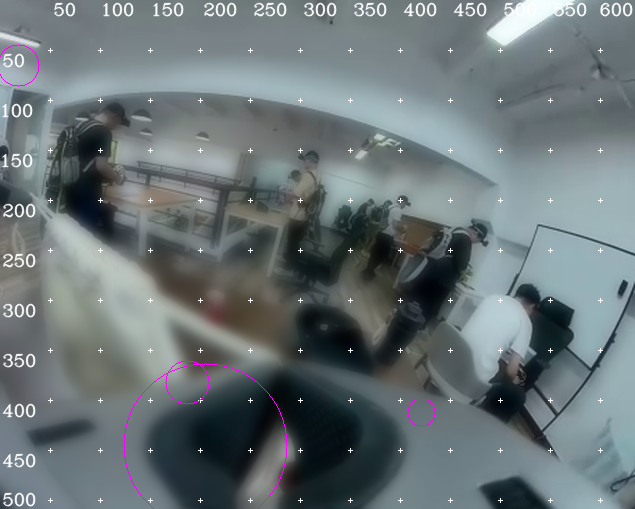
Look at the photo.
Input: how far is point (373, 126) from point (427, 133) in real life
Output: roughly 0.7 meters
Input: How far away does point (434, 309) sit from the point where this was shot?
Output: roughly 2.5 meters
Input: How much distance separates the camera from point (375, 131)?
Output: roughly 2.3 meters
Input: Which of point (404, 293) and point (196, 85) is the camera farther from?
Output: point (404, 293)
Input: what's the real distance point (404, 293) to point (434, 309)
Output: roughly 1.3 meters
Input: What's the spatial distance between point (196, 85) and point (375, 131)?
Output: roughly 2.3 meters
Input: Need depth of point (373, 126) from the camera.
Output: roughly 2.2 meters
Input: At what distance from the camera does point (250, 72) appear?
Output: roughly 2.0 meters
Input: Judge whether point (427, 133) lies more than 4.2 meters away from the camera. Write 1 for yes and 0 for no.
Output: 0
